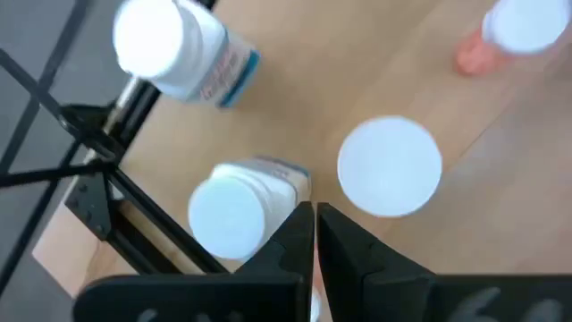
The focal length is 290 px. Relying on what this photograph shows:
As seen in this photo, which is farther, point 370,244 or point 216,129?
point 216,129

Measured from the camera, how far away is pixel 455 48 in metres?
0.17

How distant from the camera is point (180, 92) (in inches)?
6.11

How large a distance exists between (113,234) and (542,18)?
13.73 inches

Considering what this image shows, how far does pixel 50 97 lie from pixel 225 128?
1.53 m

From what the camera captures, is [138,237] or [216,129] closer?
[216,129]

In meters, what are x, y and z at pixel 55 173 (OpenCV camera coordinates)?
(-0.160, 0.007, 0.197)

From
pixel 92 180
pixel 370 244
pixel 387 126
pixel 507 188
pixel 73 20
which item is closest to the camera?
pixel 370 244

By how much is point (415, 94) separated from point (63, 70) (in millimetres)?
1578

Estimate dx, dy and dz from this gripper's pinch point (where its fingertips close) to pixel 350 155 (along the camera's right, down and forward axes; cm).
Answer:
(1.8, -2.3, 2.2)

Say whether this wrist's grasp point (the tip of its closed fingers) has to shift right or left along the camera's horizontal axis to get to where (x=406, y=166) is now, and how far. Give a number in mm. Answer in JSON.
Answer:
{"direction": "right", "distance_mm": 42}

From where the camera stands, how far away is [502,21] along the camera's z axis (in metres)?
0.12

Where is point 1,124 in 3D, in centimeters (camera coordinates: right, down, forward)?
(-140.4, -18.9, 140.1)

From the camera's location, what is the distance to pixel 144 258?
28.1cm

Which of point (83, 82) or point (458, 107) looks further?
point (83, 82)

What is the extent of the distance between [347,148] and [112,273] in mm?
315

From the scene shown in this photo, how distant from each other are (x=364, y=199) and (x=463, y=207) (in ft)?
0.46

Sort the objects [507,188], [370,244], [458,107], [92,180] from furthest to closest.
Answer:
1. [92,180]
2. [507,188]
3. [458,107]
4. [370,244]

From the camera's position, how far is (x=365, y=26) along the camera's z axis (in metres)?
0.19

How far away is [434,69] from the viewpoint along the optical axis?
17.9cm

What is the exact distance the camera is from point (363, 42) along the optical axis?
0.19 m

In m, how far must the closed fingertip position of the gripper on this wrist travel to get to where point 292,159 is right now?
0.10

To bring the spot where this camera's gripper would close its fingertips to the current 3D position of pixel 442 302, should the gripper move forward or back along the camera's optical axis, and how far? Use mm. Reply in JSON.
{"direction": "back", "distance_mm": 74}

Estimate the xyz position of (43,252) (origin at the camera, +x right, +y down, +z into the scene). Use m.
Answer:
(-0.289, 0.105, 0.337)

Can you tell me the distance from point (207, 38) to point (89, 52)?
4.626 feet

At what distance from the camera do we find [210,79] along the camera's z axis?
16.1 centimetres

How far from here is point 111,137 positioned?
270mm
